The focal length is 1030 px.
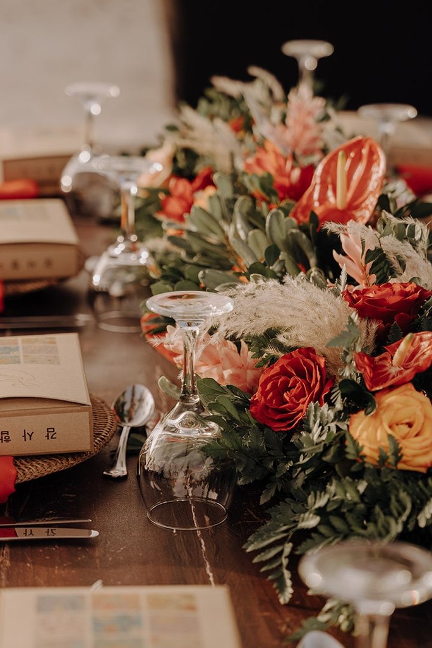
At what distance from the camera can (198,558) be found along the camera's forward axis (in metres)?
0.96

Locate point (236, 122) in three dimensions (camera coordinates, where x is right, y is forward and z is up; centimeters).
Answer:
(4, 203, 40)

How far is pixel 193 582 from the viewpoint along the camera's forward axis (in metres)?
0.92

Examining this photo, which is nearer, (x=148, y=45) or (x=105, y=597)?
(x=105, y=597)

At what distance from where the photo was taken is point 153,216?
1.89 metres

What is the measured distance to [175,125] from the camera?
7.08 feet

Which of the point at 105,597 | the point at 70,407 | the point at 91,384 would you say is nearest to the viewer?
the point at 105,597

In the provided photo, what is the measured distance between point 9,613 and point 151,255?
39.6 inches

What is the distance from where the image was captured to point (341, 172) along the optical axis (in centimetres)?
131

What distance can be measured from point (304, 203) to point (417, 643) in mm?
647

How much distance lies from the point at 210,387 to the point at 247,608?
25cm

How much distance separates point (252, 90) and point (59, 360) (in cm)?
90

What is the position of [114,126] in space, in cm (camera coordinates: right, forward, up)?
(-61, 625, 120)

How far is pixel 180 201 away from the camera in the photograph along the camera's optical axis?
1.78 meters

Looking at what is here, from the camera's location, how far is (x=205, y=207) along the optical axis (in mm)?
1546

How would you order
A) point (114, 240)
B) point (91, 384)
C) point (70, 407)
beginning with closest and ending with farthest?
point (70, 407), point (91, 384), point (114, 240)

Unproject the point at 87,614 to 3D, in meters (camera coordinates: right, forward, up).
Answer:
(-0.09, 0.73, -0.20)

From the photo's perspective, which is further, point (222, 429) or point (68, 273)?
point (68, 273)

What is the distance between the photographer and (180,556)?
96cm

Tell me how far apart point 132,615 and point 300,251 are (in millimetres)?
623

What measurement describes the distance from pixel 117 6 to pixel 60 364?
9.00 m

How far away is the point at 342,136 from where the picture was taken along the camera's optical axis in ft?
5.58

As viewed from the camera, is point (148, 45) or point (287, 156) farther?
point (148, 45)
